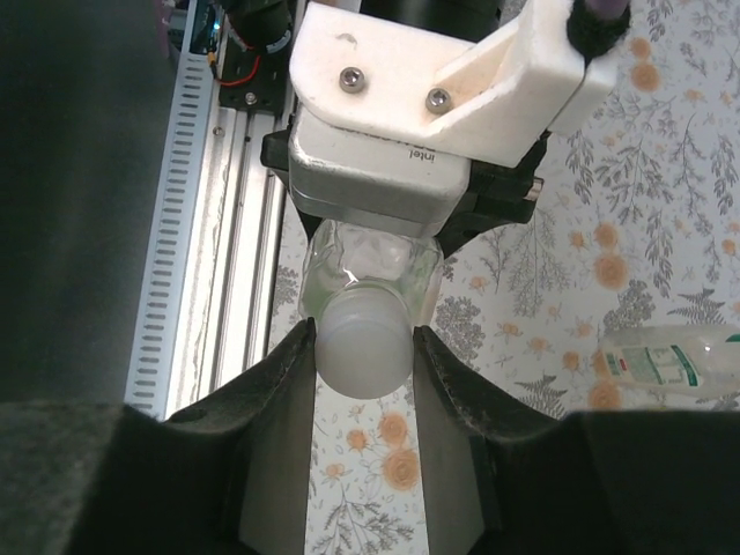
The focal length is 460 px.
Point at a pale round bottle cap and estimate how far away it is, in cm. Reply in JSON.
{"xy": [363, 335], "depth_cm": 14.2}
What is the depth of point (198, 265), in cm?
47.3
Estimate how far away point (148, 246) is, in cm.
47.0
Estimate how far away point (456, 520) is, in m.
0.08
